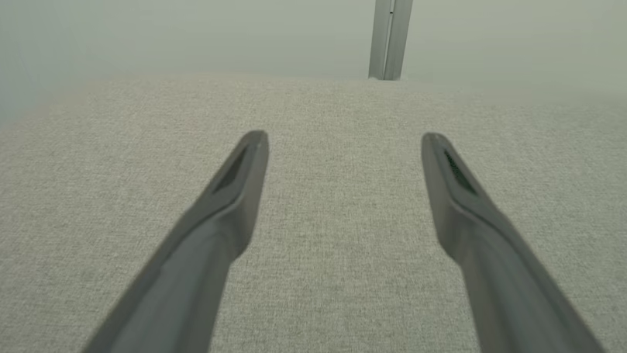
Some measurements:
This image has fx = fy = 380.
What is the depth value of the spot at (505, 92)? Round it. 47 cm
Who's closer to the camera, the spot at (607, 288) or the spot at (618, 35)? the spot at (607, 288)
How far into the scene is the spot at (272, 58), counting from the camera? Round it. 81 cm
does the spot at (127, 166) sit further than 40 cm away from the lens no
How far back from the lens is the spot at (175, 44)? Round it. 80 cm
